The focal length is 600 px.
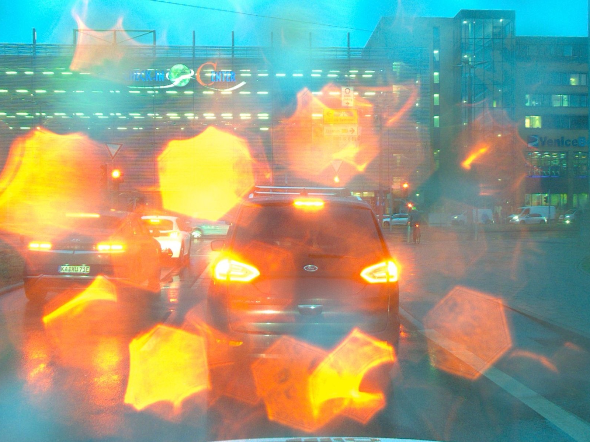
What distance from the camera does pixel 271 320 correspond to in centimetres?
505

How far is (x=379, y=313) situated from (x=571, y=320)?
4.63 m

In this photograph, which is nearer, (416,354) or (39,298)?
(416,354)

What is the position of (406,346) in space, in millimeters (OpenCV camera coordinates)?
(948, 1020, 5052)

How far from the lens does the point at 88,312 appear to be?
998cm

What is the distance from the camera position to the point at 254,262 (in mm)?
5079

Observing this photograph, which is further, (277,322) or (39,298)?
(39,298)

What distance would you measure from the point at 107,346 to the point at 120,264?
1329 millimetres

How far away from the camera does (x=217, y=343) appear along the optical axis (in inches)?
198

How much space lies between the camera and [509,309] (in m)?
9.70

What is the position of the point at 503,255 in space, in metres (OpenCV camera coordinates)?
(6.55, 1.04, 18.64)

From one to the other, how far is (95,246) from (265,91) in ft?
60.0

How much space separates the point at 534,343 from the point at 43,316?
24.8 feet

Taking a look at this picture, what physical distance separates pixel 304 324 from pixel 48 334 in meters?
6.55

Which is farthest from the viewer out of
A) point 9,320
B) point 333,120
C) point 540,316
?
point 333,120

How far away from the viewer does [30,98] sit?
80334 millimetres

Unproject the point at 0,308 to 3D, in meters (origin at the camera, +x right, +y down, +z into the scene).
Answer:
(-4.85, 1.37, 9.87)

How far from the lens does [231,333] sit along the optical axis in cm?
510

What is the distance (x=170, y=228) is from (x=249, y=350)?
1366 centimetres

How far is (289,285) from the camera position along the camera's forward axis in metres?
5.07

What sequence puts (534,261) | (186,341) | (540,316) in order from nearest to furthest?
(186,341) → (540,316) → (534,261)

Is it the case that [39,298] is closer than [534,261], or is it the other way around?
[39,298]

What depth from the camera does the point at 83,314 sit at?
394 inches
